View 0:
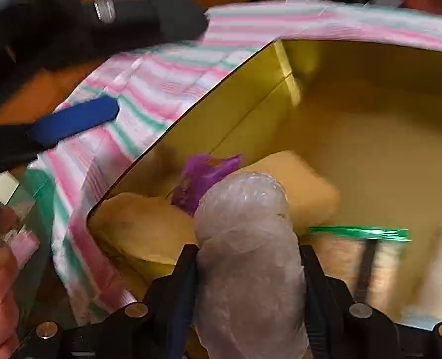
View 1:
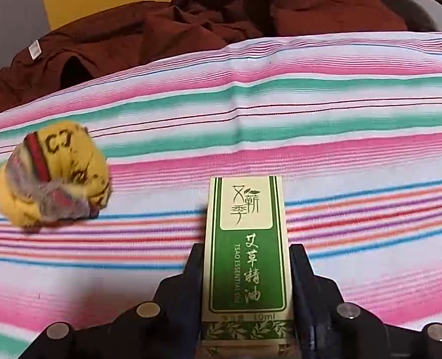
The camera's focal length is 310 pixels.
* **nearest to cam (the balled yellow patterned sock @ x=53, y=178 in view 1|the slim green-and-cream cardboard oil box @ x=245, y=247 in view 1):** slim green-and-cream cardboard oil box
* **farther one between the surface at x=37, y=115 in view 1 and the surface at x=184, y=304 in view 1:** surface at x=37, y=115 in view 1
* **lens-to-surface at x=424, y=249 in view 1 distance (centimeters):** 12
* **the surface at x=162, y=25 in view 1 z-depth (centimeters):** 37
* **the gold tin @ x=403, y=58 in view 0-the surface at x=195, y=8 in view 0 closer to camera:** surface at x=195, y=8 in view 0
